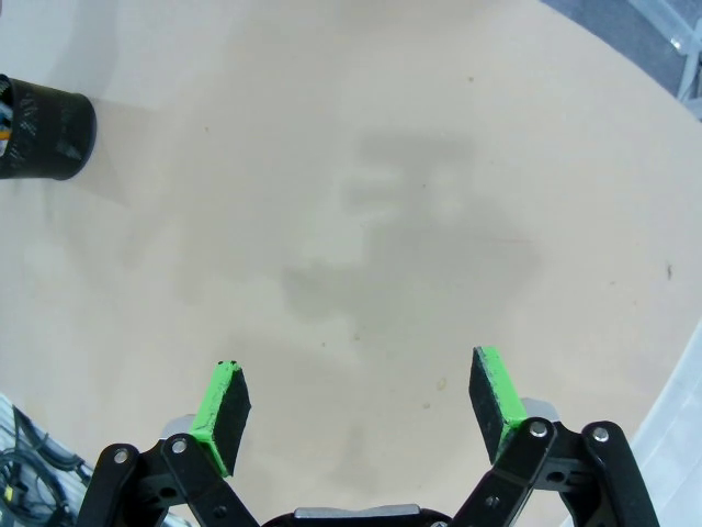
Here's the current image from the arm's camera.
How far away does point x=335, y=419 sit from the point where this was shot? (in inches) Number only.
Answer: 12.3
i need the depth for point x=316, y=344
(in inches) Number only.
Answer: 11.8
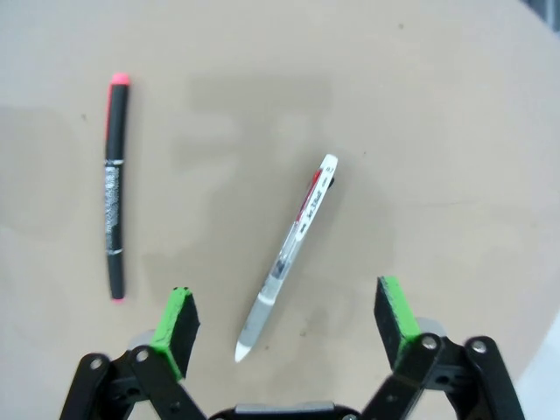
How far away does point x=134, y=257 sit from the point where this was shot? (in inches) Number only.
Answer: 6.9
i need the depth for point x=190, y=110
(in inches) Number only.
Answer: 6.3
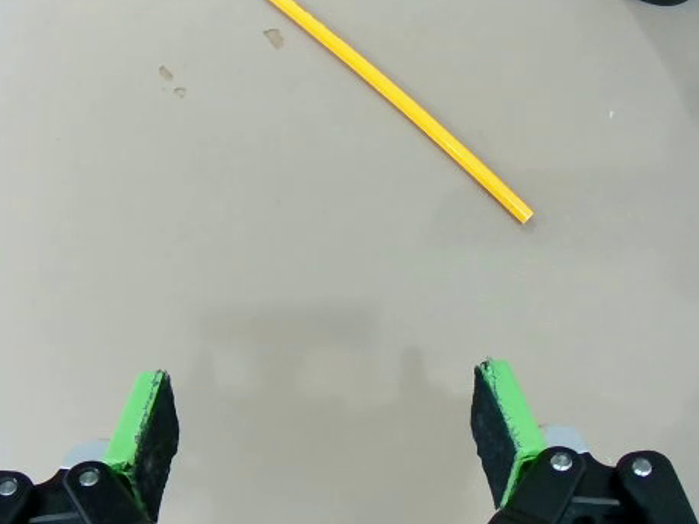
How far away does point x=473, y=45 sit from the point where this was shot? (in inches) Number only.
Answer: 9.8
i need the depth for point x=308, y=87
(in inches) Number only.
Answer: 9.9
